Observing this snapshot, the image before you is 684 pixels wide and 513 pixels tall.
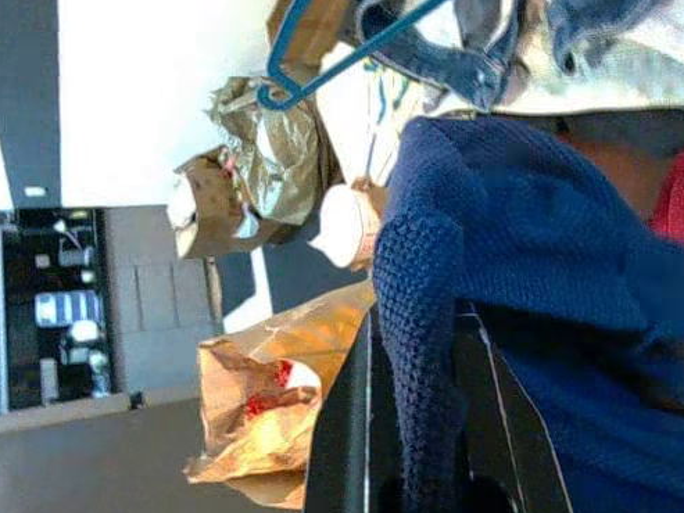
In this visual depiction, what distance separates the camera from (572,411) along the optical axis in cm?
10.7

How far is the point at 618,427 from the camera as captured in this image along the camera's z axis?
4.29 inches

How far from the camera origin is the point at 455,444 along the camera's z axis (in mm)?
68

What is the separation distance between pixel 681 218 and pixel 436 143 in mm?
247

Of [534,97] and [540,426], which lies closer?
[540,426]

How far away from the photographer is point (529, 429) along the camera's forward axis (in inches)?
2.82

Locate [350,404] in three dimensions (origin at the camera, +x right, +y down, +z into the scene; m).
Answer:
(0.001, 0.019, 0.074)

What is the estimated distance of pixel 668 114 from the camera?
37.8 cm

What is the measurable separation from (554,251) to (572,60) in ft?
0.989

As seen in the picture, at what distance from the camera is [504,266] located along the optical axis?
0.106m

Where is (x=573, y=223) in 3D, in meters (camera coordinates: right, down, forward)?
(0.048, -0.007, 0.114)

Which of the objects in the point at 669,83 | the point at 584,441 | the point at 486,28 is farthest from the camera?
the point at 486,28

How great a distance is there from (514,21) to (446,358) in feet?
1.348

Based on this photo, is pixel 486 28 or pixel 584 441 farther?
pixel 486 28

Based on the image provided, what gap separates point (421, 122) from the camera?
4.70 inches

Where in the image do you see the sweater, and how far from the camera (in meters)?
(595, 358), 0.120 meters

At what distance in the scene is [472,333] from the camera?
85 mm

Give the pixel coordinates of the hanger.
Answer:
(409, 17)

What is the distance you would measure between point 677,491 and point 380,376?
0.073 metres
